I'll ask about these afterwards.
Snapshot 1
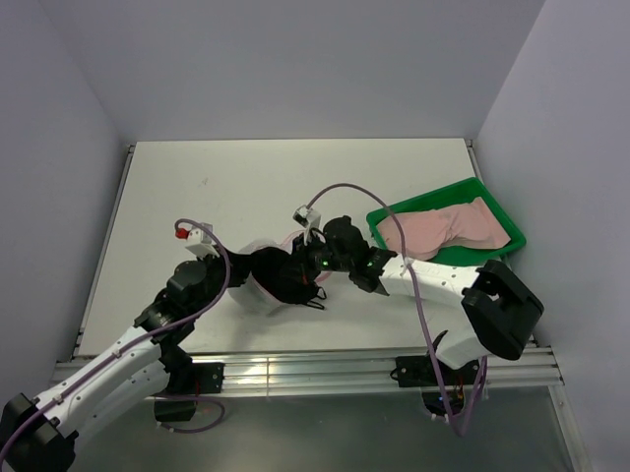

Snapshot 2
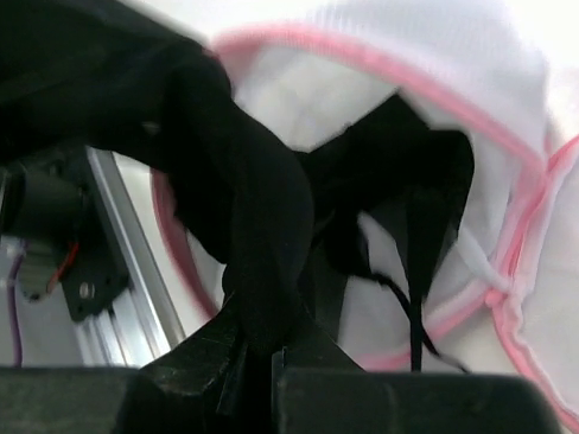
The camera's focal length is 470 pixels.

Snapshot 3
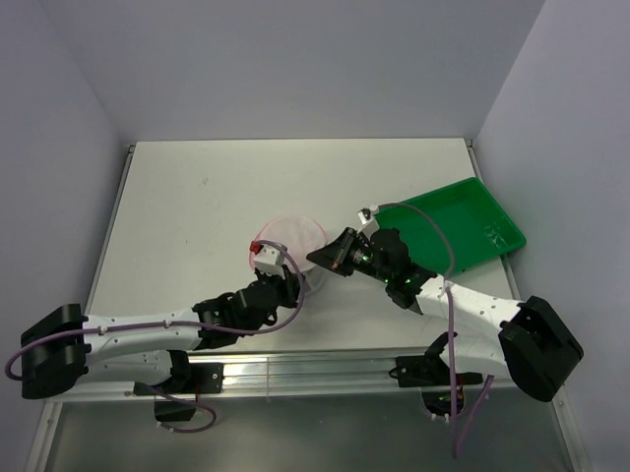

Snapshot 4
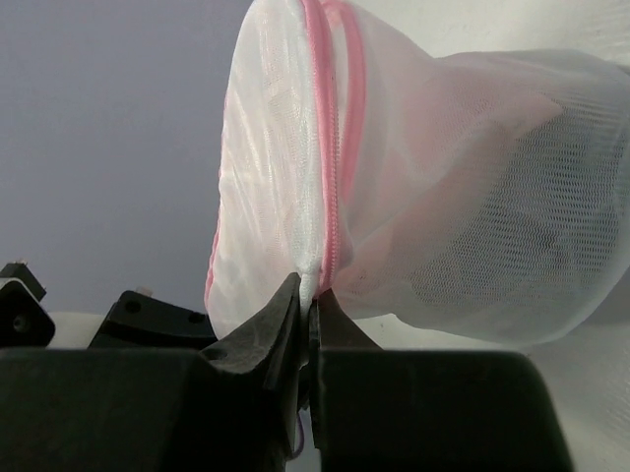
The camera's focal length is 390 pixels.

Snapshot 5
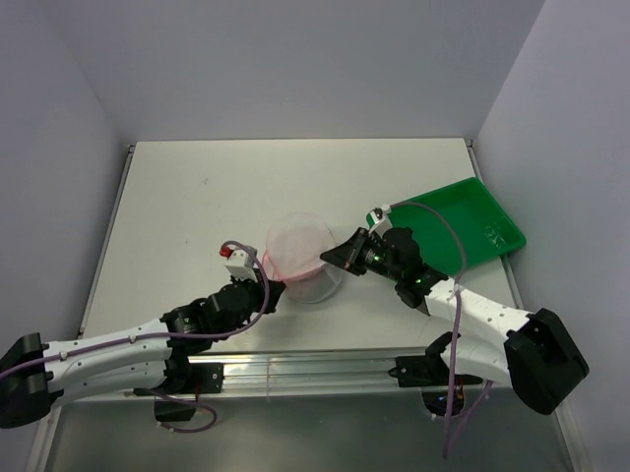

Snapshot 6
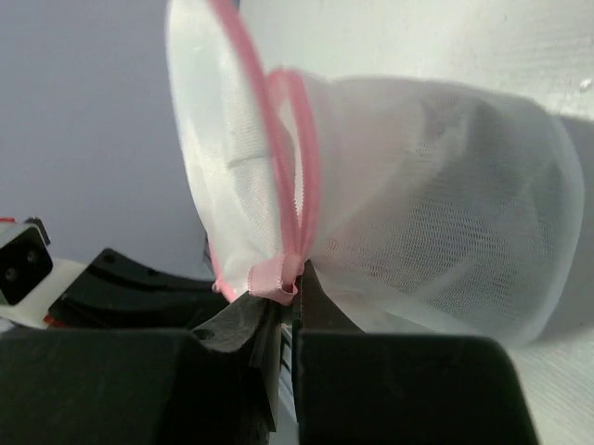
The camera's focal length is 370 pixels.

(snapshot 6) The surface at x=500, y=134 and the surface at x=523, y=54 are five centimetres apart.
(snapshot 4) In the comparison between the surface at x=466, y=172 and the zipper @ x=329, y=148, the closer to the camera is the zipper @ x=329, y=148.
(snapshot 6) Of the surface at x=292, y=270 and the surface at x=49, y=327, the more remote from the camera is the surface at x=49, y=327.
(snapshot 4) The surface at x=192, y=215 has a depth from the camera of seventy-two centimetres.
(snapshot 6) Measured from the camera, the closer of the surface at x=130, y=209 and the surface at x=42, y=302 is the surface at x=42, y=302.
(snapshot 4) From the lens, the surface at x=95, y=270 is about sixty-eight centimetres away.
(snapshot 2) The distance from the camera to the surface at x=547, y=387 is twenty-one centimetres.
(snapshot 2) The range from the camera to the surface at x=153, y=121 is fifteen centimetres.
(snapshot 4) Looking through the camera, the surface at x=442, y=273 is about sixteen centimetres away.
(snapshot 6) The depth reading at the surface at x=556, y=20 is twenty centimetres.
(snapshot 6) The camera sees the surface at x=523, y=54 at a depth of twenty-two centimetres.
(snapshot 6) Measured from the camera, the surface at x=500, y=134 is twenty-one centimetres away.
